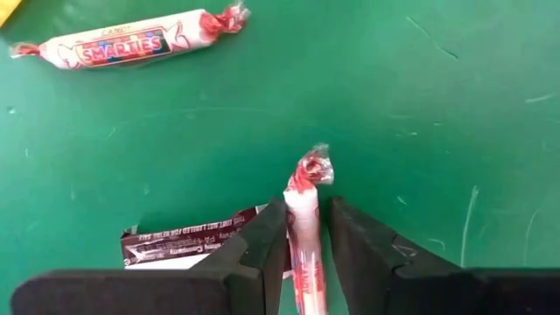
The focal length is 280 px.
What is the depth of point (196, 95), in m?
0.111
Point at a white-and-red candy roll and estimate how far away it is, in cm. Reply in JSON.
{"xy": [184, 31], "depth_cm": 9.8}
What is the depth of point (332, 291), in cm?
11.5
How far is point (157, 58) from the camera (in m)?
0.110
